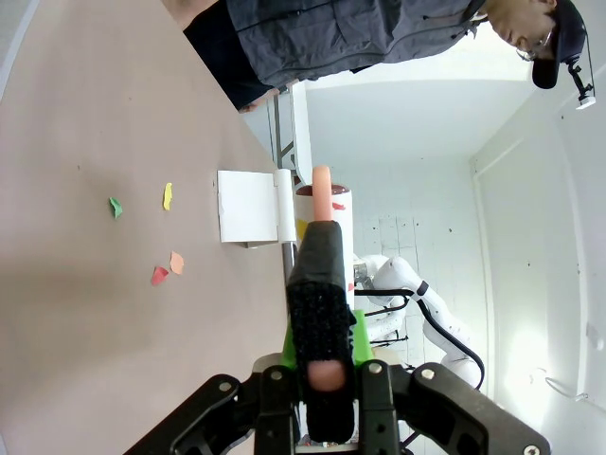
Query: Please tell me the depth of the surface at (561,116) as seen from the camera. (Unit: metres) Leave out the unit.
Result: 2.09
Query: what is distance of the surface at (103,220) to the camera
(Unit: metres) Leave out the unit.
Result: 0.22
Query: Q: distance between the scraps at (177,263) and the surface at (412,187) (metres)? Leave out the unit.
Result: 4.34
